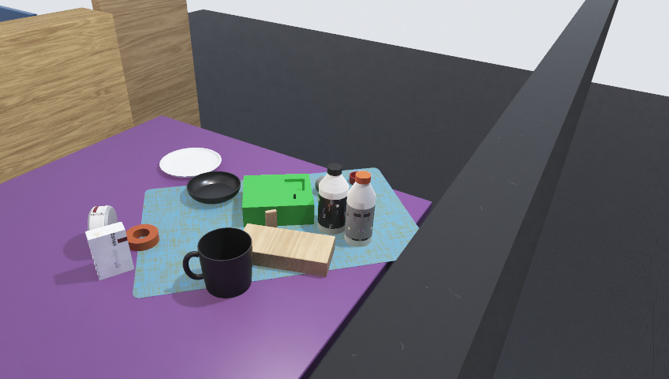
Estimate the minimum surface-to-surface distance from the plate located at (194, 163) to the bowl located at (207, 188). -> 0.029 meters
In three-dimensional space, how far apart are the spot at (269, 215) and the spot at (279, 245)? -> 0.086 meters
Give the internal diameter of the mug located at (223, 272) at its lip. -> 0.089 meters
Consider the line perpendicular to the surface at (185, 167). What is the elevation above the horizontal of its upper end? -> 90 degrees
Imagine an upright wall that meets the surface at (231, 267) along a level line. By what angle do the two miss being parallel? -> 2 degrees
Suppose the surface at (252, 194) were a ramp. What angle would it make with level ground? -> 0 degrees
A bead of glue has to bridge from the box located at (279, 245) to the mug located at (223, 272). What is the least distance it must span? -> 0.010 meters
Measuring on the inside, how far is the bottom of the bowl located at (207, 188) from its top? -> 0.024 meters
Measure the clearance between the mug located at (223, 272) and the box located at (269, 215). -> 0.110 meters
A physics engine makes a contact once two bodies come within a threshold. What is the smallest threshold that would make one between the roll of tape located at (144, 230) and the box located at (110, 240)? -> 0.029 meters
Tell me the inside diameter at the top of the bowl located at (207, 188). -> 0.116 meters
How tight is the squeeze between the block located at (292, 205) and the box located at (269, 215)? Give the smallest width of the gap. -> 0.015 meters
